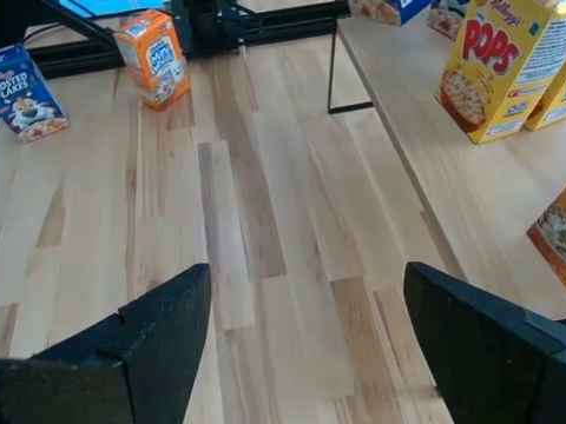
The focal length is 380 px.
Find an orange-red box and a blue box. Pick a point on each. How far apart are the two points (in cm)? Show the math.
Orange-red box: pixel (150, 58), depth ~ 54.1 cm
Blue box: pixel (13, 91), depth ~ 52.2 cm
Difference across the image ~ 19.1 cm
Depth difference = 54.1 - 52.2 = 1.9 cm
Distance = sqrt(difference across the image**2 + depth difference**2) = sqrt(19.1**2 + 1.9**2) = 19.2 cm
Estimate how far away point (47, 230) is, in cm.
49.2
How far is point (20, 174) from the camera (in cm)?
54.8
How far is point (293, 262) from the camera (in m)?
0.449
